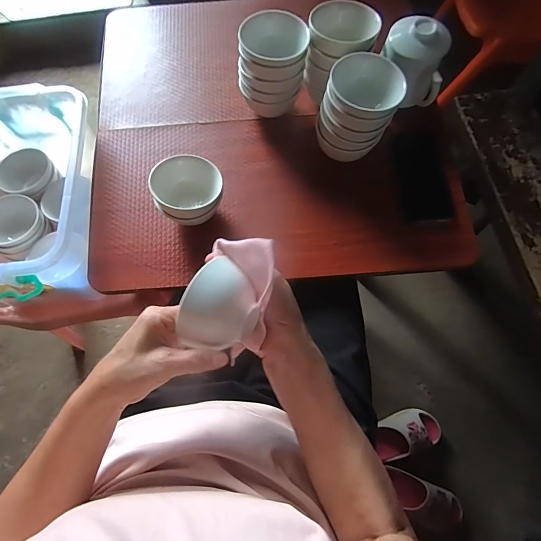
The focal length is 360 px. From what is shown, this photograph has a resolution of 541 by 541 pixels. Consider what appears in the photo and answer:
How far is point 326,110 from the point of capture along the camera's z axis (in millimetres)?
512

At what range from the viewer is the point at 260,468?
353 mm

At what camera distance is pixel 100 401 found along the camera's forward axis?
0.298m

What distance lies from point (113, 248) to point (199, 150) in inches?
8.33

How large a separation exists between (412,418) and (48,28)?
5.778ft

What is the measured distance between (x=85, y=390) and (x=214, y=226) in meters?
0.316

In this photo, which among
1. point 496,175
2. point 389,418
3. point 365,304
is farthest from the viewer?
point 365,304

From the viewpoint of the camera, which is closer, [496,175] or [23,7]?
[496,175]

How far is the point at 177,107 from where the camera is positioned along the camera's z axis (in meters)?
0.631

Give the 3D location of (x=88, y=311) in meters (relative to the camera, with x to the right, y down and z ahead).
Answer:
(-0.332, 0.074, 0.632)

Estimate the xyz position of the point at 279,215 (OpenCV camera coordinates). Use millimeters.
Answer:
(12, -84, 566)

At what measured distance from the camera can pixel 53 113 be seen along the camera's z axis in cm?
60.1

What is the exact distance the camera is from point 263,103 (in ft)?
1.882

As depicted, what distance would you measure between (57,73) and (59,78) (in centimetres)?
6.6

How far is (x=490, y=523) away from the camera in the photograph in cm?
88.3

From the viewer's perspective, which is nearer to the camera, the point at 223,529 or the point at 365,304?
the point at 223,529

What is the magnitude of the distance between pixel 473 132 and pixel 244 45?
41.6 cm

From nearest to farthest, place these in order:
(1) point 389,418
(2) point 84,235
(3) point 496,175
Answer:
(2) point 84,235 → (3) point 496,175 → (1) point 389,418

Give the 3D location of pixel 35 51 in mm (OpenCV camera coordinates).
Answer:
(-864, -798, 1330)

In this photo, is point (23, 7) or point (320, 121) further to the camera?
point (23, 7)

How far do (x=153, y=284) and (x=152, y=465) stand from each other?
0.828 ft

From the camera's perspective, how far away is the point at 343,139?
1.739 feet

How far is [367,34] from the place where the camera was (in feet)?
1.746
